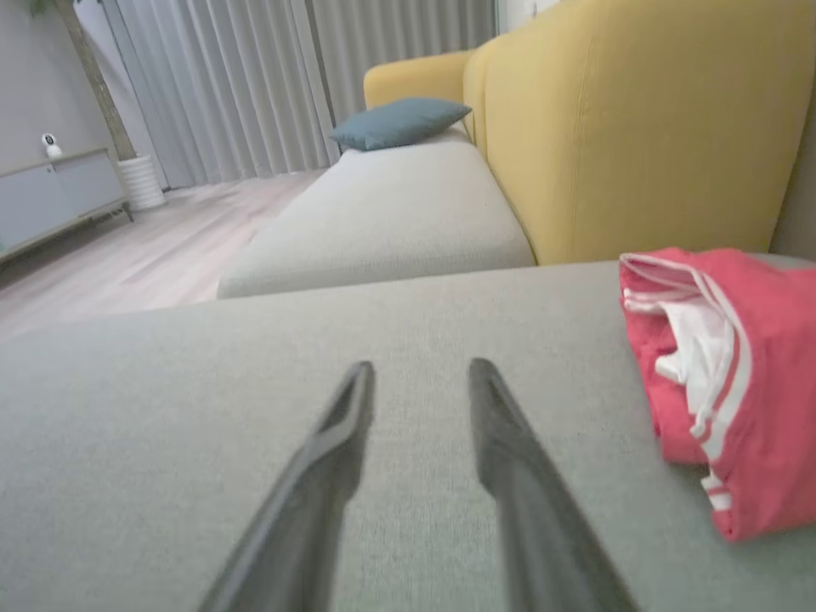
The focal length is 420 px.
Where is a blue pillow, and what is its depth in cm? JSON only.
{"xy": [398, 124], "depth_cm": 161.2}
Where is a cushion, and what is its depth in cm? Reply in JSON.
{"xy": [401, 215], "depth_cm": 76.4}
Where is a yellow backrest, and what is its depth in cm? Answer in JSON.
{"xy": [647, 92], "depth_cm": 48.2}
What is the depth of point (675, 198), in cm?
53.9
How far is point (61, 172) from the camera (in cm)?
234.5
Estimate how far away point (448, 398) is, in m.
0.298
